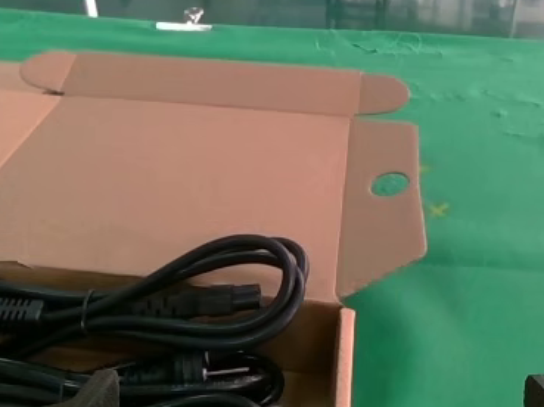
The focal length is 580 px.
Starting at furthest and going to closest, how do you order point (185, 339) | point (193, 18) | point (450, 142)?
point (193, 18) → point (450, 142) → point (185, 339)

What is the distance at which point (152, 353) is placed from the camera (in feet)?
0.972

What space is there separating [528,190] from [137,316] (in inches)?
12.11

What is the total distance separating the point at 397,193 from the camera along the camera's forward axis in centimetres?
35.1

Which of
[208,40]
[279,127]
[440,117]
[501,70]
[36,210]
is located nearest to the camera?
[36,210]

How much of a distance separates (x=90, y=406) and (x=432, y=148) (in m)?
0.410

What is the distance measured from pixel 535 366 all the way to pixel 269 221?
166mm

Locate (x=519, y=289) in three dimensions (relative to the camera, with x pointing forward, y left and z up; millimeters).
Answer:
(357, -155, -54)

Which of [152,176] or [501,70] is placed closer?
[152,176]

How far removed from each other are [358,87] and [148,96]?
0.161 metres

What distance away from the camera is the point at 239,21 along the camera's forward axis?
8.547 ft

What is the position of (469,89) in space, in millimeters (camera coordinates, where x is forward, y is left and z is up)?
(571, -202, 116)

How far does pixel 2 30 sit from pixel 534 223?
0.682 meters

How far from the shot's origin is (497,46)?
0.653 meters

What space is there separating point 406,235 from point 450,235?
8.9 centimetres

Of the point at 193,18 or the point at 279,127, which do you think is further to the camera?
the point at 193,18

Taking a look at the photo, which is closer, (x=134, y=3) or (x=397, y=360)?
(x=397, y=360)

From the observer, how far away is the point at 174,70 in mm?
458

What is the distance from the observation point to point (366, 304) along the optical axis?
0.354m

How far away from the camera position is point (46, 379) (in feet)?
0.896

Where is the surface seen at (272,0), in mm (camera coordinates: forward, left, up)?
(2808, -1, 1010)

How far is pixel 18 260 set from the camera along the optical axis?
0.321m

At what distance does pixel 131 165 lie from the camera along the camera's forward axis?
1.255 feet
